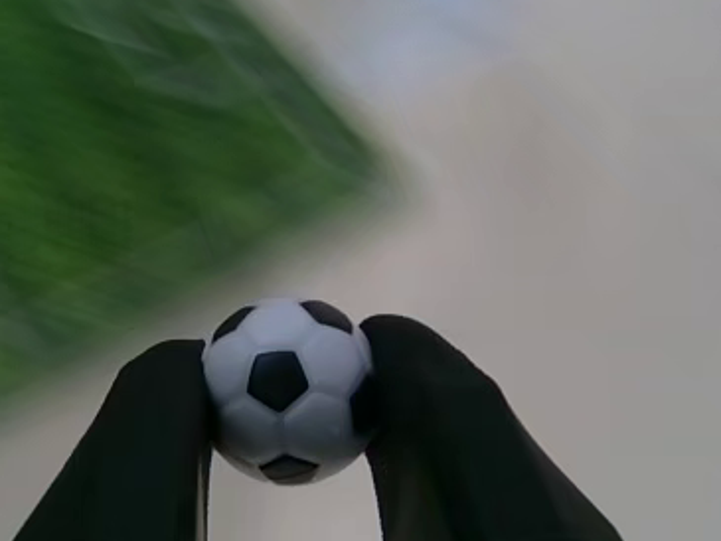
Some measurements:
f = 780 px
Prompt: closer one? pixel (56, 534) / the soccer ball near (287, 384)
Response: pixel (56, 534)

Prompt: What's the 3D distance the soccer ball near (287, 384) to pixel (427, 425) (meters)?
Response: ~0.017 m

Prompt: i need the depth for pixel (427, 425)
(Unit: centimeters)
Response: ~7.5 cm

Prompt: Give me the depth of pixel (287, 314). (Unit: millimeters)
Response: ~88 mm

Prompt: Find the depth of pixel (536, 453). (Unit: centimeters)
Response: ~7.3 cm

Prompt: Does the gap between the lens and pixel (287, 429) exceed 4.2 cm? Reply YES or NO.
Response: YES

